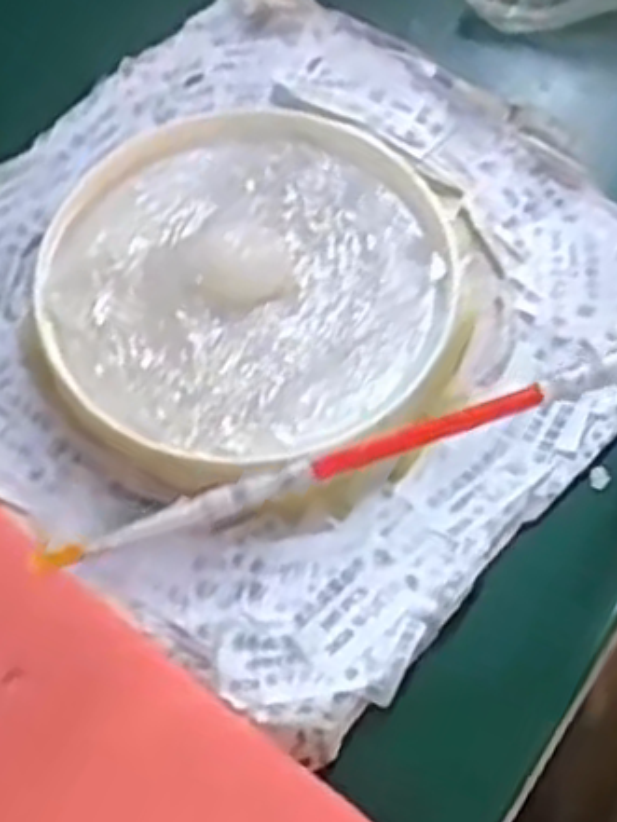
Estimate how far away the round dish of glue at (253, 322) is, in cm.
36.9
